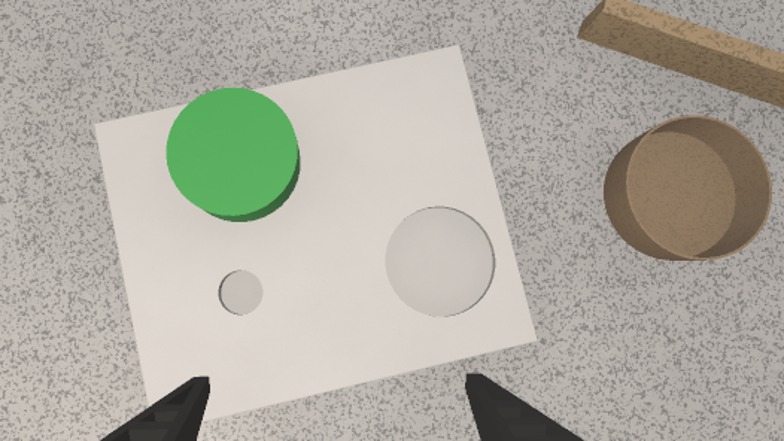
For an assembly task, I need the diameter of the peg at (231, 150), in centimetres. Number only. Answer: 5.3
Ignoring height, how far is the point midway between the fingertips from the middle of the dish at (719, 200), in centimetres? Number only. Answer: 17.0
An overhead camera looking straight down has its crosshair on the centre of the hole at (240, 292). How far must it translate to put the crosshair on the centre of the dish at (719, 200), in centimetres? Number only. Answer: 20.1
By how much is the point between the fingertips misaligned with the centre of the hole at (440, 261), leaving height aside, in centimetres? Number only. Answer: 6.0
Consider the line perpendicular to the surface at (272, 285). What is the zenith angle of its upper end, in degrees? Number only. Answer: 0
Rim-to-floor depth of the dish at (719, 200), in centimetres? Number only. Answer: 1.8
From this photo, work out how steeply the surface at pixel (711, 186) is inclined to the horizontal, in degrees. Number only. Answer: 0
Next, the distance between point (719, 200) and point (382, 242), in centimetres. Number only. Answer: 15.8
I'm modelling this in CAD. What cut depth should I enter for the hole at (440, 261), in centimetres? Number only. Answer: 0.4
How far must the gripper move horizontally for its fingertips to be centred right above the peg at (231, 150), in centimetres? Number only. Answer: 9.3
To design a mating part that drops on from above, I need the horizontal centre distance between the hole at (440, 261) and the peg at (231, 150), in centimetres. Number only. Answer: 9.9
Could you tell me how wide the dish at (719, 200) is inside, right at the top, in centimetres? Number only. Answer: 6.1
